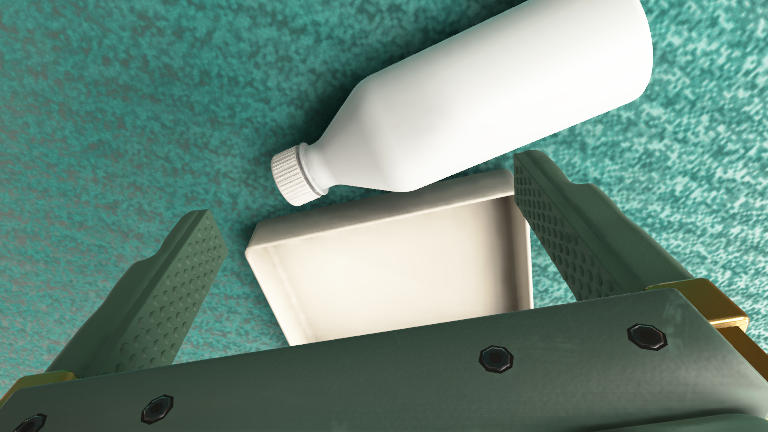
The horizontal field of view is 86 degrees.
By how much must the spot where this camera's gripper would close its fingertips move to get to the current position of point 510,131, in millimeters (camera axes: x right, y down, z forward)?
(68, -36, 42)

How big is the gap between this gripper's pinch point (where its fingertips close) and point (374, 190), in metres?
0.13

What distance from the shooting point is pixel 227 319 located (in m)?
0.34

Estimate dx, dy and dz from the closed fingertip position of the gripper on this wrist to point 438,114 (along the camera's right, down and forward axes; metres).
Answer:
(0.033, -0.043, 0.037)

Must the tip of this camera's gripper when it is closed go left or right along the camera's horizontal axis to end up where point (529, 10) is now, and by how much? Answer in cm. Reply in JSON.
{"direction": "right", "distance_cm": 7.4}

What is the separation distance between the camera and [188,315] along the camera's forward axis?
0.12 metres

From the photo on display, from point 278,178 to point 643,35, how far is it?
0.599 ft

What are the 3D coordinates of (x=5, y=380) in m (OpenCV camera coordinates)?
(-0.335, 0.146, 0.363)

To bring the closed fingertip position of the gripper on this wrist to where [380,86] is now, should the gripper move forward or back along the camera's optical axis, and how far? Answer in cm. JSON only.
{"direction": "forward", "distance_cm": 4.6}

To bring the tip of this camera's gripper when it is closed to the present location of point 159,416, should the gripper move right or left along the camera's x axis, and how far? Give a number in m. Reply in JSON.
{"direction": "left", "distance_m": 0.025}

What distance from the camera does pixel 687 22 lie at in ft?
0.76

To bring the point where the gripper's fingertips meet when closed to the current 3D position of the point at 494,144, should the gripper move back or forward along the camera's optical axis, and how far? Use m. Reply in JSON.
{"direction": "forward", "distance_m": 0.047}

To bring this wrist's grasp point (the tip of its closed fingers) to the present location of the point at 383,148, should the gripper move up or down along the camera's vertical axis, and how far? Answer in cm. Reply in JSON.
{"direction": "up", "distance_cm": 2.8}

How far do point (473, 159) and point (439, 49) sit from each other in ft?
0.18

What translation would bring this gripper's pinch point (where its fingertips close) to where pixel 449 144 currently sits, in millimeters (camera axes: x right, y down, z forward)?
(39, -30, 43)

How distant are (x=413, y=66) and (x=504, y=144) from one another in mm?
58

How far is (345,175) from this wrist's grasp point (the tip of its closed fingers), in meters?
0.07

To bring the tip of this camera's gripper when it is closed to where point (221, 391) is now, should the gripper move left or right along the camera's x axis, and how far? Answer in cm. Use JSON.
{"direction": "left", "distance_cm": 1.7}

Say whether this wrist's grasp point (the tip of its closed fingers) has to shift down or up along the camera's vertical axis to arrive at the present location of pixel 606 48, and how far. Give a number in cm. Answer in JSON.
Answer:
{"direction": "up", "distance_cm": 6.8}

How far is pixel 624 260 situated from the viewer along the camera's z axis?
8.7cm
